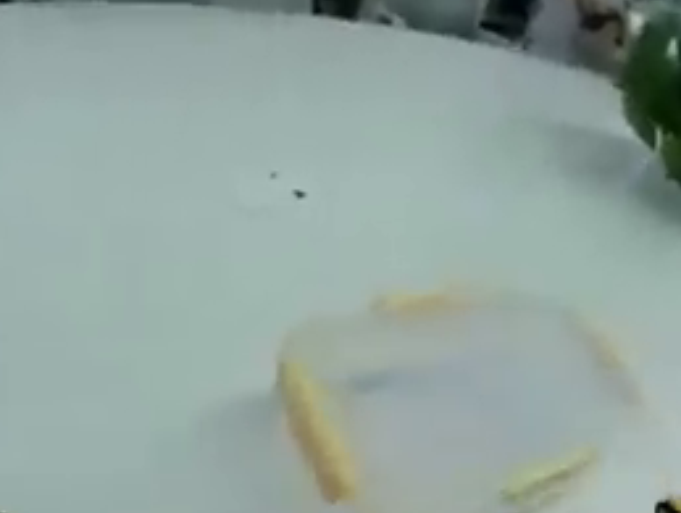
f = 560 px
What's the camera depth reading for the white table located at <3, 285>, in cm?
30.3 cm
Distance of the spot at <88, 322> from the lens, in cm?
30.1 cm
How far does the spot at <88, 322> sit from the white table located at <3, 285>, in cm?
6.6 cm
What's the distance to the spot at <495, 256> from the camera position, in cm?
46.0 cm
